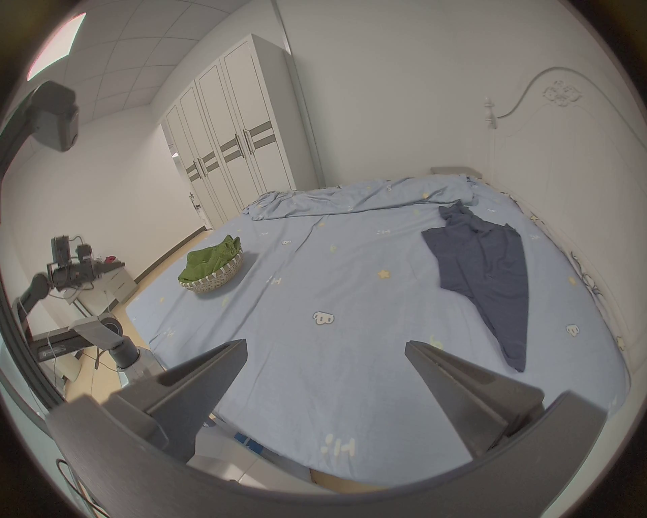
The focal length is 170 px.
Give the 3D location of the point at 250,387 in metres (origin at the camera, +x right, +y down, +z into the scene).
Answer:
(-0.141, 0.250, 0.278)

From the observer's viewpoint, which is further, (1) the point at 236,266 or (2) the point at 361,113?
(2) the point at 361,113

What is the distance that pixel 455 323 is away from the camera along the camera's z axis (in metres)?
0.287

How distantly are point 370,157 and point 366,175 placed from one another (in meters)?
0.183

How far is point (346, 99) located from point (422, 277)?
1768 mm

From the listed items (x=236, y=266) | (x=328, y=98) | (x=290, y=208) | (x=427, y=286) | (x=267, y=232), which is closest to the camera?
(x=427, y=286)

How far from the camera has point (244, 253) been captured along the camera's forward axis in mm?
754

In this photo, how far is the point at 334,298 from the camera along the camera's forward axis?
16.95 inches

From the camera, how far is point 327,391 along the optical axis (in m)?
0.254

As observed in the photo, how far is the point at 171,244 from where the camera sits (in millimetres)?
2799

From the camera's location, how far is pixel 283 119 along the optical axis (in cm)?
124.2

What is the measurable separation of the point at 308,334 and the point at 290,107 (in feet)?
6.116

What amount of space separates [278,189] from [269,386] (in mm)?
1609

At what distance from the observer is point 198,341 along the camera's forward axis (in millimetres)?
387

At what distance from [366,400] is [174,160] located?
436.8 centimetres

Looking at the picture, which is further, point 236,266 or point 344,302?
point 236,266

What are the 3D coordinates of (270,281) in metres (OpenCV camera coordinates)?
(-0.169, 0.070, 0.546)

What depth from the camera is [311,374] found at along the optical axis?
286 millimetres

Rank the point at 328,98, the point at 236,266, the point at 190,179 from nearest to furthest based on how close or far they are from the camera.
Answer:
the point at 236,266 → the point at 328,98 → the point at 190,179

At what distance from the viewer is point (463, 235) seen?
18.72 inches

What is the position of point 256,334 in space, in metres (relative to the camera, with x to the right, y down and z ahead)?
(-0.160, 0.182, 0.386)

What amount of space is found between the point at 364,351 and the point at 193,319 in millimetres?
525

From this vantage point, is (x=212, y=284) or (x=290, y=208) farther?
(x=290, y=208)
